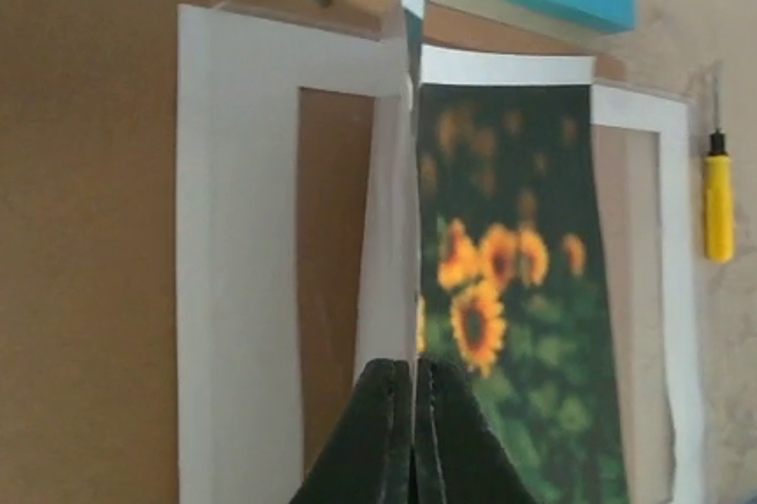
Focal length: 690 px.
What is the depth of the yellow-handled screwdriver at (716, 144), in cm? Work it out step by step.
Real size ≈ 15.2 cm
Edge pixels: (714, 76), (721, 262)
Size in pixels = √((721 - 714)² + (262 - 76)²) = 186 px
Depth = focal length × real size / size in pixels = 690 × 15.2 / 186 = 56.4 cm
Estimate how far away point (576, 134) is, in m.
0.41
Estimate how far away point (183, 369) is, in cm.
23.5
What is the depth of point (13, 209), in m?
0.20
